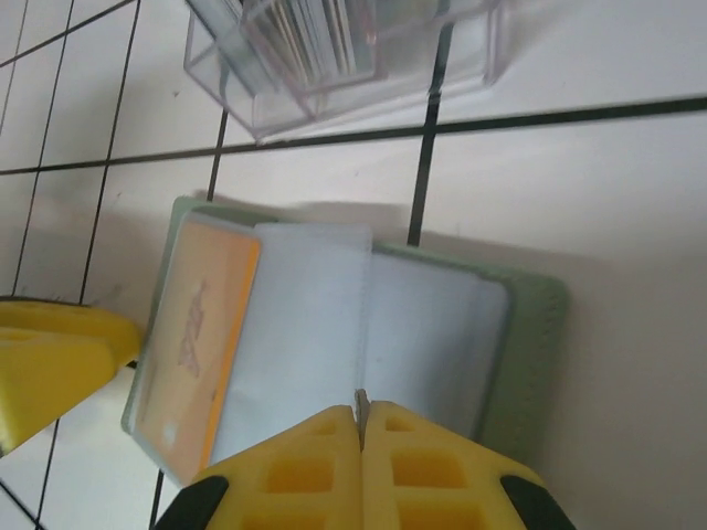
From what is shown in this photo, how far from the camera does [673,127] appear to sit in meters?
0.095

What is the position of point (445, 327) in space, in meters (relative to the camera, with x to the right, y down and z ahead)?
(0.021, 0.013, 0.101)

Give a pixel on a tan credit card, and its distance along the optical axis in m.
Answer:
(204, 320), 0.143 m

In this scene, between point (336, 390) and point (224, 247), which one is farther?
point (224, 247)

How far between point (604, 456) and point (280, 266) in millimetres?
92

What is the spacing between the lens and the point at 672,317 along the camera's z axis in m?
0.091

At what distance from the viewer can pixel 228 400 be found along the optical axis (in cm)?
13.1

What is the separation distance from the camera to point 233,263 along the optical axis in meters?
0.137

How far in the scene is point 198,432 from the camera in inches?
5.38

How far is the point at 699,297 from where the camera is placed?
88 millimetres

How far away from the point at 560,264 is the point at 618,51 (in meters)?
0.053

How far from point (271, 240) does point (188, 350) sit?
0.050 metres

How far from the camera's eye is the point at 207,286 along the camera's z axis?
0.144m

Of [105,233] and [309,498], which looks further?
[105,233]

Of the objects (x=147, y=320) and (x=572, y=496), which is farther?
(x=147, y=320)

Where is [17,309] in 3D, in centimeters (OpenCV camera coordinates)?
(-14.2, 1.7, 18.2)

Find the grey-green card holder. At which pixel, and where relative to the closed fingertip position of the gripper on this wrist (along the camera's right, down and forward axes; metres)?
[533, 342], offset (0.040, -0.017, 0.008)

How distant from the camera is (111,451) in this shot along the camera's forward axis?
7.94 inches

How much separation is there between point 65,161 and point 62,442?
17.1 cm

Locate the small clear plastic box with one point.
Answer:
(331, 55)
